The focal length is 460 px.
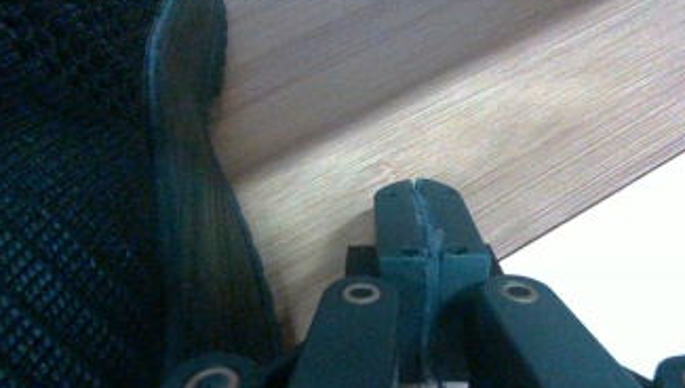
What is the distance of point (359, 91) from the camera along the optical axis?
0.14 meters

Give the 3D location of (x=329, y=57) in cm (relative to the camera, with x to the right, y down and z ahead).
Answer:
(-0.4, -4.5, 15.4)

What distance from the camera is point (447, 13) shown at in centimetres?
15.4

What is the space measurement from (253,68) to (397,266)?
106 millimetres

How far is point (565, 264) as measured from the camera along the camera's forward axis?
0.345 feet

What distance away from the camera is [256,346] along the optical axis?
0.09 m

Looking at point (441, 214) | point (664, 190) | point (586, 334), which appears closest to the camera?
point (586, 334)

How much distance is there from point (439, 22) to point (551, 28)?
0.04 meters

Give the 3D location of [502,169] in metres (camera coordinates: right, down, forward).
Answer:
(0.043, -0.006, 0.120)

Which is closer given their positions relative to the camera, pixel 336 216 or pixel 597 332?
pixel 597 332

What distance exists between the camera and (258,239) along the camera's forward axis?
0.406ft

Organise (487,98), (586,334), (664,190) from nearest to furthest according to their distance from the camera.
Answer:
1. (586,334)
2. (664,190)
3. (487,98)

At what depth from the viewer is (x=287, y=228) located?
0.12m

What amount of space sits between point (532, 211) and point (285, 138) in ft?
0.24

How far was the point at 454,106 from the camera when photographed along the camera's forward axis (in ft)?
0.44

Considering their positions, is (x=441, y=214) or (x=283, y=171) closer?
(x=441, y=214)

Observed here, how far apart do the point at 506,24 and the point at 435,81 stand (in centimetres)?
3.3

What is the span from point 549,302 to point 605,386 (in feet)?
0.06

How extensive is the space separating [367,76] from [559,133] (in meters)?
0.06

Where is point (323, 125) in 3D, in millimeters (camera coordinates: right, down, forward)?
(-5, -21, 139)

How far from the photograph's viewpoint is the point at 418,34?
0.497ft

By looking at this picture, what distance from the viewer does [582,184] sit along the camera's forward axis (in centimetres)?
11.4

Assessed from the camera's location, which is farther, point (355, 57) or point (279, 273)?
point (355, 57)
